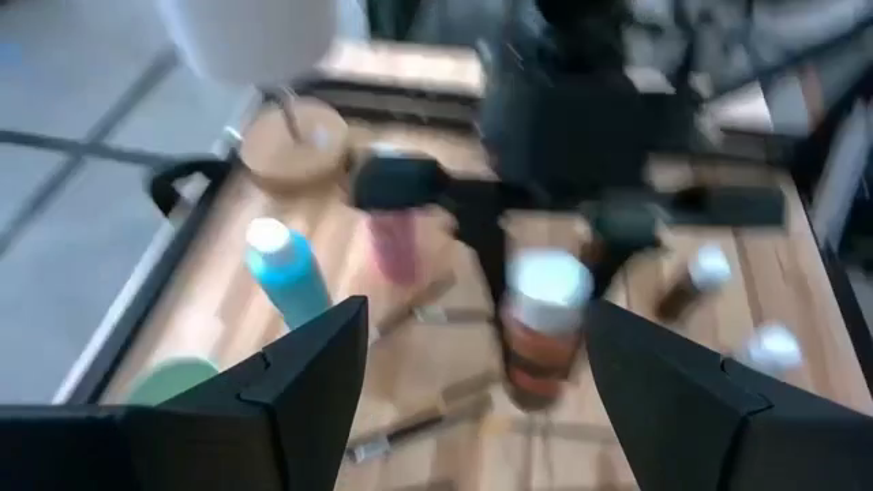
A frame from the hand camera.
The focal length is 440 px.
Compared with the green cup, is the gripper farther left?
no
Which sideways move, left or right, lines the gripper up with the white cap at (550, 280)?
right
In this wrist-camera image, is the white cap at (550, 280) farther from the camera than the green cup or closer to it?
closer
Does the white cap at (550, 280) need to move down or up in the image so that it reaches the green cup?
down
